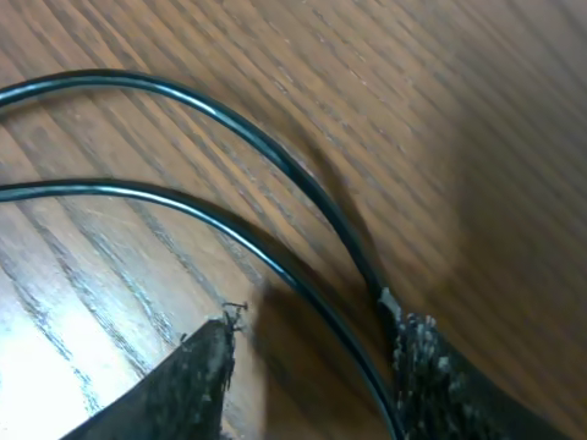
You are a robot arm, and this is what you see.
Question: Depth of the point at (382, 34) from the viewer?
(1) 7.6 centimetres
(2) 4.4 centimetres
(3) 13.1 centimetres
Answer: (3)

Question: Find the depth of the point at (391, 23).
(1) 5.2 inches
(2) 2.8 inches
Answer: (1)

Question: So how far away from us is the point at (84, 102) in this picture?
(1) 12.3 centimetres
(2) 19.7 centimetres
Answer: (1)

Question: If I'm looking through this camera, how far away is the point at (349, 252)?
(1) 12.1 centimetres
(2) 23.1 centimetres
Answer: (1)

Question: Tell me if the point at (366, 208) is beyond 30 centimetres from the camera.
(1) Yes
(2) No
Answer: (2)

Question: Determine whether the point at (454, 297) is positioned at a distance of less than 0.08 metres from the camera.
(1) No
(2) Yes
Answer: (1)

